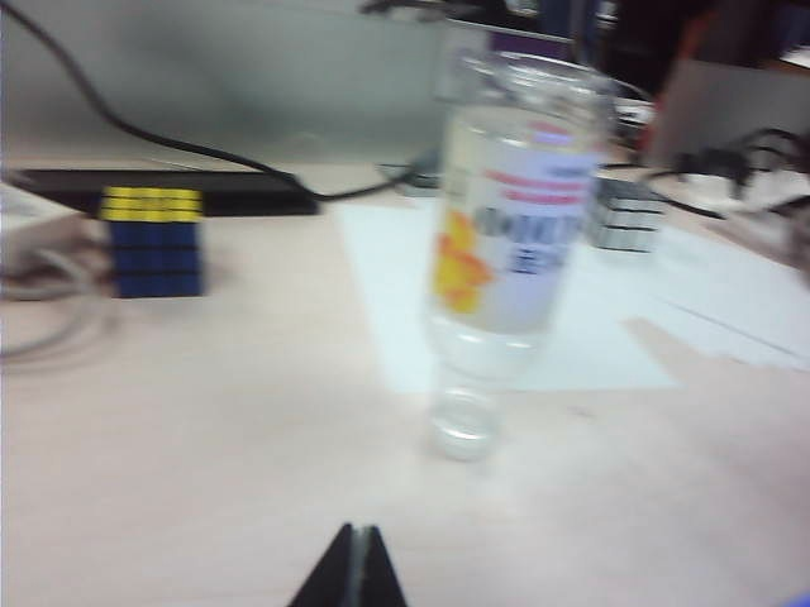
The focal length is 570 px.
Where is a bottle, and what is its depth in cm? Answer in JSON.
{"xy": [524, 138], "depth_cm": 21.7}
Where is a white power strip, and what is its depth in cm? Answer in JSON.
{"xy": [34, 221], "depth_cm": 37.4}
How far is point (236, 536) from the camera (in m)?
0.26
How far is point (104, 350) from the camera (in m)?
0.35
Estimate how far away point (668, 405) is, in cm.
39.0
